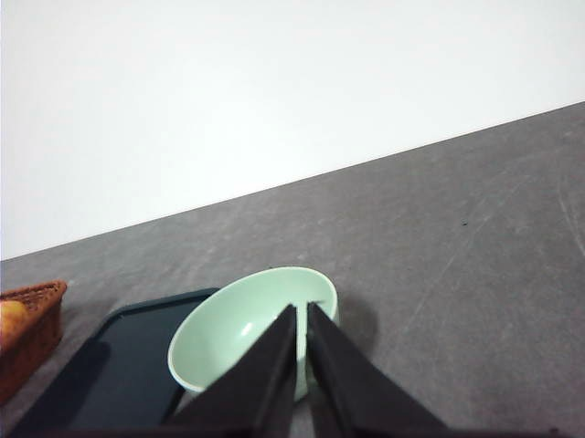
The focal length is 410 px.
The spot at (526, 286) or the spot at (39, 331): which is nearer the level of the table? the spot at (526, 286)
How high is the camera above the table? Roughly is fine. 24 centimetres
